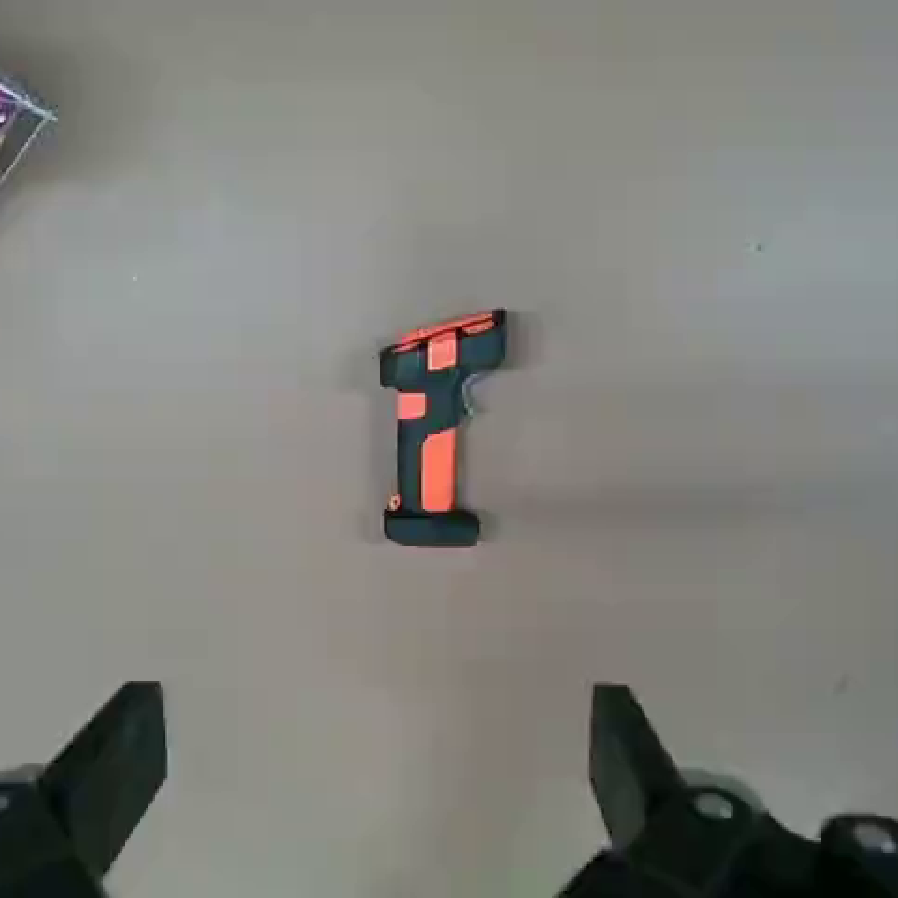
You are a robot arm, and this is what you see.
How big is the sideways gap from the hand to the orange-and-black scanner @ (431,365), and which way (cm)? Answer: Right 0.9 cm
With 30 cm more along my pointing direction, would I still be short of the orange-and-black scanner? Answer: Yes
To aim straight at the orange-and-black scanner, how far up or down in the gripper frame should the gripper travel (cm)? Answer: Up 7.1 cm
